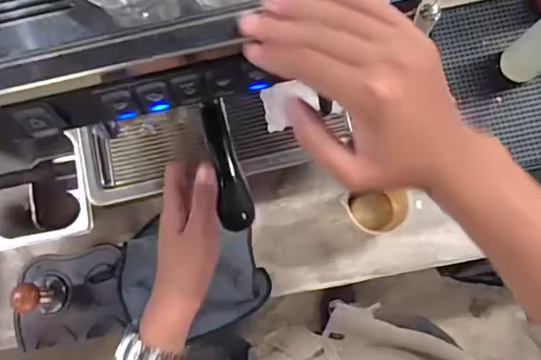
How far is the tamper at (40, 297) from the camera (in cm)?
77.8
